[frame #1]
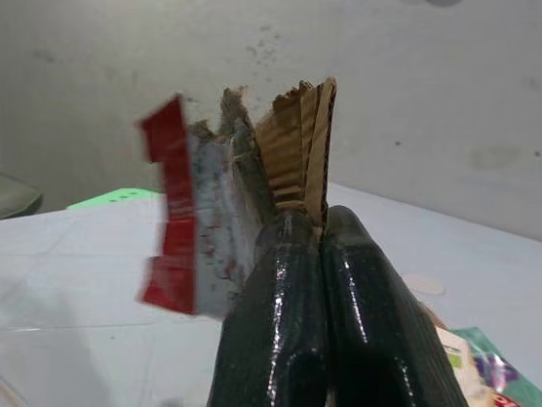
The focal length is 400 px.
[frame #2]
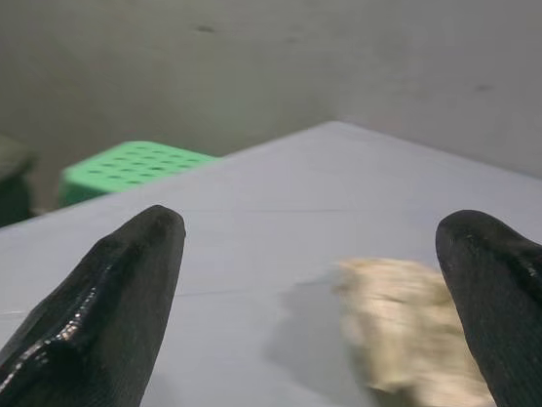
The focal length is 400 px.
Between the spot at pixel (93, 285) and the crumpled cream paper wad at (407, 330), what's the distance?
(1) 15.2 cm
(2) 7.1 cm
1
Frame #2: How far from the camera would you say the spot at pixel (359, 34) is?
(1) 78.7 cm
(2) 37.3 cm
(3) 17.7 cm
1
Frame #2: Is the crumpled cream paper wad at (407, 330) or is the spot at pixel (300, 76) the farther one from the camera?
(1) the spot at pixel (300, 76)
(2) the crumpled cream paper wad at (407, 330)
1
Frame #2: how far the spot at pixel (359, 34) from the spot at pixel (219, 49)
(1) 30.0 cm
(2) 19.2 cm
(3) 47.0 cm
1
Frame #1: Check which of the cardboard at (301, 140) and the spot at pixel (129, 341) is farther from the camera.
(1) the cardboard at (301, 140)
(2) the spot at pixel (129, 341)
2
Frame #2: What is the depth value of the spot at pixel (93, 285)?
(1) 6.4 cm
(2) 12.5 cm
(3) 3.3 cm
1
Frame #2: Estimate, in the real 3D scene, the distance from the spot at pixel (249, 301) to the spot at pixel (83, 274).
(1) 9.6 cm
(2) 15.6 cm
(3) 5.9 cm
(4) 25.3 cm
2
